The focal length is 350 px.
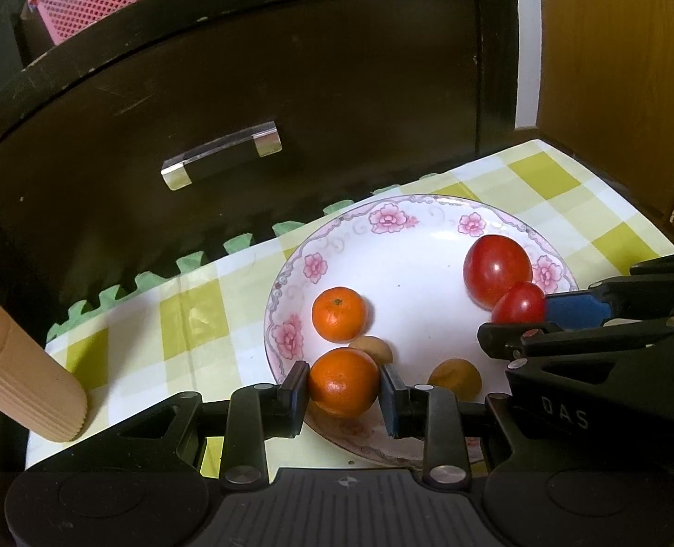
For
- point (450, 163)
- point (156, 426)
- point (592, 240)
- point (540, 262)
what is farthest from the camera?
point (450, 163)

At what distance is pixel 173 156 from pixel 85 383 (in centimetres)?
19.6

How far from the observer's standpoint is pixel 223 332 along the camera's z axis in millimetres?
235

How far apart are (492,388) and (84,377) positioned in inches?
11.89

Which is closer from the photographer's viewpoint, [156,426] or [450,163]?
[156,426]

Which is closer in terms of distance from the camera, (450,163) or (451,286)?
(451,286)

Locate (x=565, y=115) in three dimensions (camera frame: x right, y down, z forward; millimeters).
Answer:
(552, -396, 650)

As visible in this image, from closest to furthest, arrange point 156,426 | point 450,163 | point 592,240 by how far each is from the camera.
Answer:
point 156,426, point 592,240, point 450,163

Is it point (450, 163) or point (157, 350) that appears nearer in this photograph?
point (157, 350)

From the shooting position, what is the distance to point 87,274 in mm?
270

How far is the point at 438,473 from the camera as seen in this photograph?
0.059 metres

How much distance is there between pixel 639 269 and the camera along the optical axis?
12.1cm

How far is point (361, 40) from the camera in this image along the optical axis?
8.53 inches

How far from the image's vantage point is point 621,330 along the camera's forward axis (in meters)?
0.079

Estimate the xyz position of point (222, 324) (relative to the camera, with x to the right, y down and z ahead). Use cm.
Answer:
(-8.3, 3.6, 24.0)

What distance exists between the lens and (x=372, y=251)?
0.245 metres

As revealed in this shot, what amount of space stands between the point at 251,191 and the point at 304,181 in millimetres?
45

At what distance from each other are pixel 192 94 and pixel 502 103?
0.272m

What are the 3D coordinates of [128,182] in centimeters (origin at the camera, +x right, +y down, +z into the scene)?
(-16.6, -7.4, 23.5)

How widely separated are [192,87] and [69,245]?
7.06 inches

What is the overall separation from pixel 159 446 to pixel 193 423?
0.060ft

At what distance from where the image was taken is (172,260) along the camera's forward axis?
0.965ft

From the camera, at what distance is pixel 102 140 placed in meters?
0.204
